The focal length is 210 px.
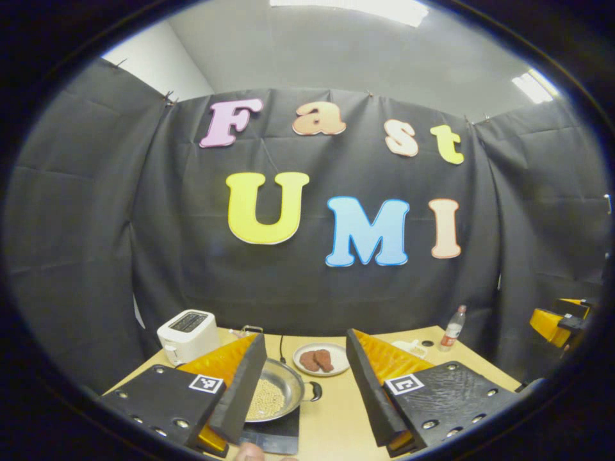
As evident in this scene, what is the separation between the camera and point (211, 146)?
2.739 ft

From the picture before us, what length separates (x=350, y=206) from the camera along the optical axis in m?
0.860

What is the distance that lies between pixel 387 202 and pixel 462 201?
49.4 cm

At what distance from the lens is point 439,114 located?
869 millimetres

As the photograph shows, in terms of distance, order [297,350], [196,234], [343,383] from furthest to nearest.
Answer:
[196,234] → [297,350] → [343,383]

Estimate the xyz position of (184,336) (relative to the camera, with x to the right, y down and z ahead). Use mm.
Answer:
(-363, 352, 444)

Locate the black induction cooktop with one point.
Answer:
(272,435)

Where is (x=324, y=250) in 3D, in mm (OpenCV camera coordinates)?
(72, 94, 860)

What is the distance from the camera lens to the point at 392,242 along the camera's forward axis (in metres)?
0.872

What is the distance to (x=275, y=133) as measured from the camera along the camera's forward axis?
0.848 meters

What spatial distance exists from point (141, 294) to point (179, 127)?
1063mm

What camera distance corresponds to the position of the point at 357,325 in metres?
0.867

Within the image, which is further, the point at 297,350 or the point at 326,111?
the point at 326,111

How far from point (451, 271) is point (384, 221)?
525 millimetres

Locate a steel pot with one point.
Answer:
(277, 397)

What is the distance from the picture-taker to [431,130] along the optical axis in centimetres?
87.0

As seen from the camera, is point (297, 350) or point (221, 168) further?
point (221, 168)

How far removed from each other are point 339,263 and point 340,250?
0.067 m

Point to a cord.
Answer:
[283, 360]

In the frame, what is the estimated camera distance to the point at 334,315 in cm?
86.4

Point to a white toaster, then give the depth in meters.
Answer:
(186, 333), 0.460 meters
